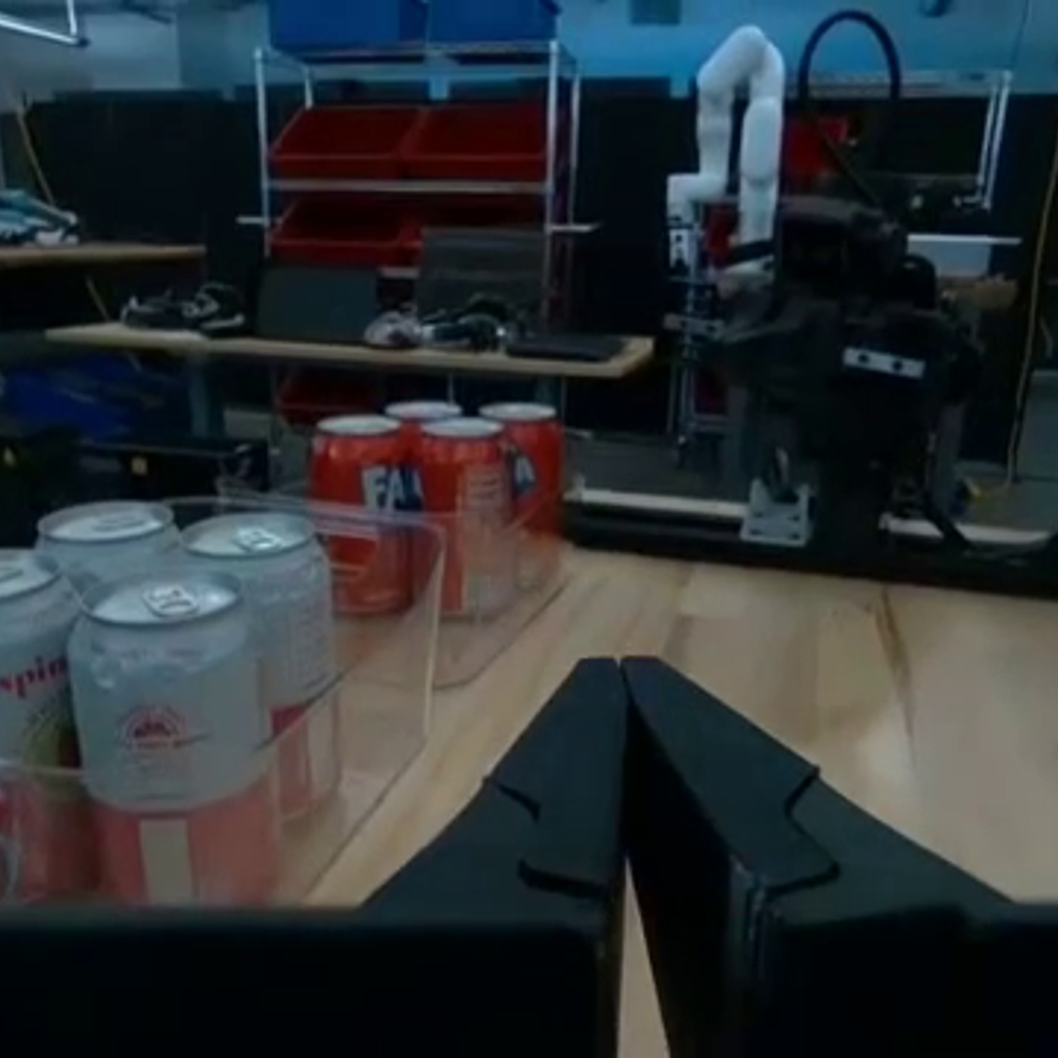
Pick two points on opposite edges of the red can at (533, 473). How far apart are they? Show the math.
Physical size ≈ 12.5 cm
Edges: (517, 404), (556, 567)
Size in pixels = √((556 − 517)² + (567 − 404)²) = 168 px
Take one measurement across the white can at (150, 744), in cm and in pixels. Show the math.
Physical size ≈ 5.9 cm
Edges: (84, 754), (268, 728)
Size in pixels = √((268 − 84)² + (754 − 728)²) = 186 px
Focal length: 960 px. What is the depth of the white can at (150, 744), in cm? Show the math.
Distance from the camera = focal length × physical size ÷ size in pixels = 960 × 5.9 ÷ 186 = 30.5 cm
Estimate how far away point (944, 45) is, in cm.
421.3
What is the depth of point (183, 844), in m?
0.318
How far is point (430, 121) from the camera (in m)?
3.644
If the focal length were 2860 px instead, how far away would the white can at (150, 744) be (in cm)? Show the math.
Distance from the camera = focal length × physical size ÷ size in pixels = 2860 × 5.9 ÷ 186 = 90.7 cm
